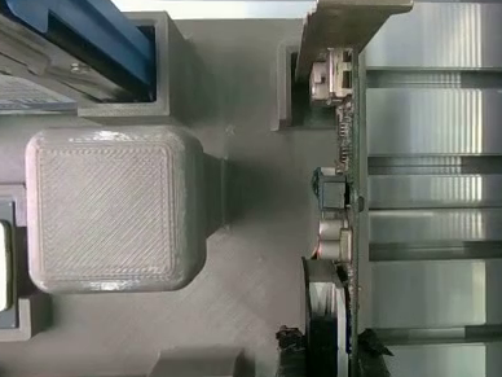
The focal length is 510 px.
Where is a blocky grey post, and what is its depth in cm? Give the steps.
Pixel: (115, 209)
Edges: (27, 212), (205, 206)
Apparent span = sqrt((205 - 27)**2 + (212 - 206)**2) = 178 px
Real span ~ 3.0 cm
Depth = focal length * real span / apparent span = 510 * 3.0 / 178 = 8.6 cm
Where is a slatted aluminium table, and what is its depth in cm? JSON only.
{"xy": [436, 125], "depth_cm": 23.7}
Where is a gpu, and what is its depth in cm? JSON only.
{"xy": [333, 253], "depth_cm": 15.4}
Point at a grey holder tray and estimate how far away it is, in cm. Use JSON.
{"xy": [243, 305], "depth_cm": 23.0}
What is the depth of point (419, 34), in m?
0.235
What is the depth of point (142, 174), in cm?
8.5
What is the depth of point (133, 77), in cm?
17.2
